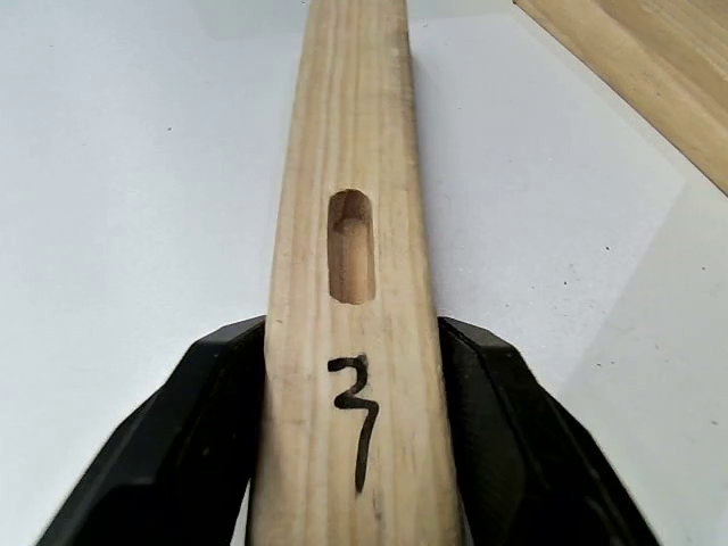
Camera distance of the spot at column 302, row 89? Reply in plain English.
It's about 116 millimetres away.
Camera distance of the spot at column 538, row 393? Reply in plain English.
It's about 62 millimetres away.
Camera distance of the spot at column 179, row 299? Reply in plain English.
It's about 109 millimetres away.
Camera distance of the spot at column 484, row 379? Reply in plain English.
It's about 67 millimetres away.
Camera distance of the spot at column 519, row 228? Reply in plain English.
It's about 125 millimetres away.
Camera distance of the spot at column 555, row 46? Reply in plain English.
It's about 175 millimetres away.
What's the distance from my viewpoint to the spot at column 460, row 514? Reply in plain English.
Maybe 68 millimetres.
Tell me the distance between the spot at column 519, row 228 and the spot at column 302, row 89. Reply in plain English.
I'd say 89 millimetres.
